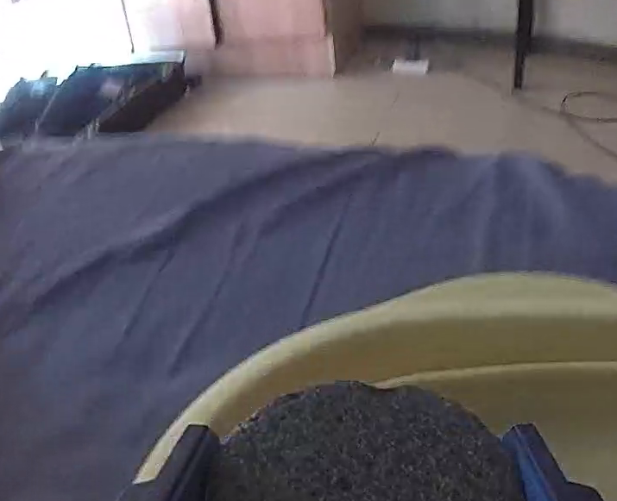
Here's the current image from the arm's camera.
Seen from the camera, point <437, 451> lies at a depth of 9 centimeters.
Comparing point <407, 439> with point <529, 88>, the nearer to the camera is point <407, 439>.
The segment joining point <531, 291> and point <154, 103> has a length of 151 centimeters.
